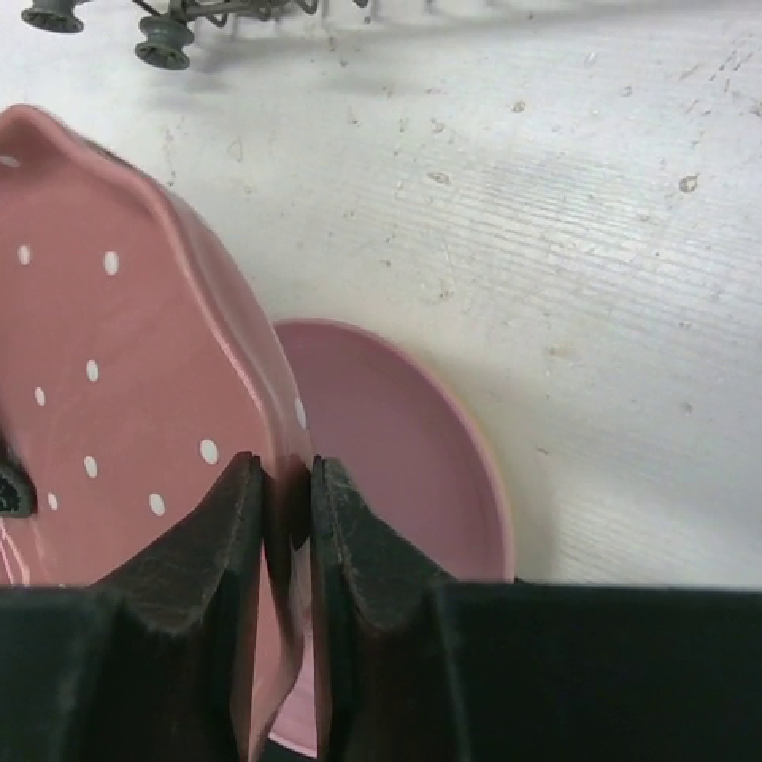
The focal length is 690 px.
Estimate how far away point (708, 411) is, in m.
0.262
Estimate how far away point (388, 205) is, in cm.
33.4
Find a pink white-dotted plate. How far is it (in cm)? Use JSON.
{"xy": [91, 337], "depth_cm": 19.2}
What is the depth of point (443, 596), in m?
0.035
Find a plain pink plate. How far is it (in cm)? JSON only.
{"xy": [389, 421], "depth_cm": 31.2}
